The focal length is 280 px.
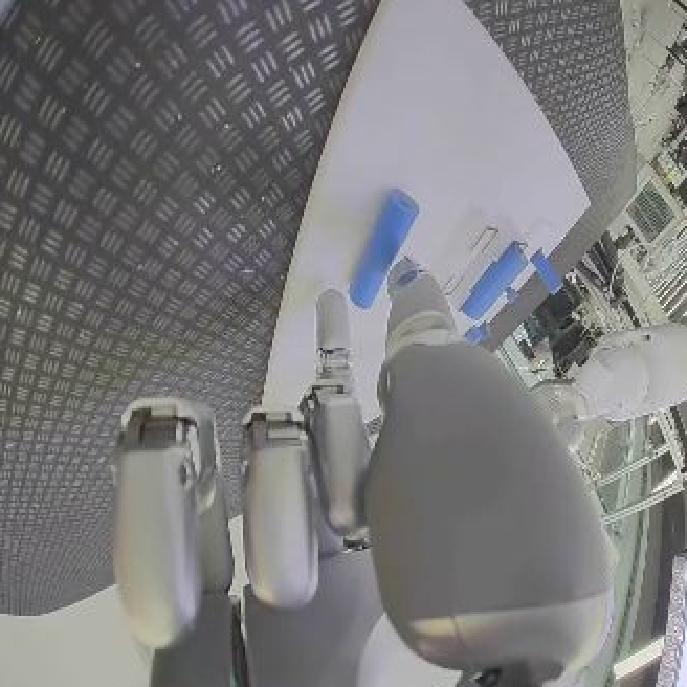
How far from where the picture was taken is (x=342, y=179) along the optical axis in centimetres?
10.7

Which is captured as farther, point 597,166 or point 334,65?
point 597,166

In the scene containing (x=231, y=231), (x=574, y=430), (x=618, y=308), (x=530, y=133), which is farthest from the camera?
(x=618, y=308)

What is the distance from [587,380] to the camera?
335 mm

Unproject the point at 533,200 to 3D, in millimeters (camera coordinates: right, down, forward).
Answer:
(150, -99, 189)

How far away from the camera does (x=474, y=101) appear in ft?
0.34

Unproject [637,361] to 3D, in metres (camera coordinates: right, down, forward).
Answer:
(0.438, 0.009, 0.278)

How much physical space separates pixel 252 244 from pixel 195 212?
0.03 m

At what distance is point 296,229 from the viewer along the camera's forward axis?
4.64 inches

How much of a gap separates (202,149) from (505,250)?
0.20m

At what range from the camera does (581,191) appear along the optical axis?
230 mm

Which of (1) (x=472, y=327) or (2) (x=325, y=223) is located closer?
(2) (x=325, y=223)

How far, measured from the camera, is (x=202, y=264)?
4.08 inches

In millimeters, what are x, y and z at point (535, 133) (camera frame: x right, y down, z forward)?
(111, -108, 132)

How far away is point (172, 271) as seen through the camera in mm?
98

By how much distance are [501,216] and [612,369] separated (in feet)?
1.09

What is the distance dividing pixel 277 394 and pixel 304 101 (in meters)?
0.16

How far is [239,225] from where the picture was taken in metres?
0.10

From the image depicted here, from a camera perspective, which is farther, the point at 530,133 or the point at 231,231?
the point at 530,133

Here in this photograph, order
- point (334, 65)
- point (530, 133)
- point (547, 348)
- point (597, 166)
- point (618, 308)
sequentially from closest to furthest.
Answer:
point (334, 65) < point (530, 133) < point (597, 166) < point (618, 308) < point (547, 348)

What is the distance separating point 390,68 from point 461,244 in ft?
0.41

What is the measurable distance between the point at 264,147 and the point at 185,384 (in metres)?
0.11

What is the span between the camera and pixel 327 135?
3.66 inches
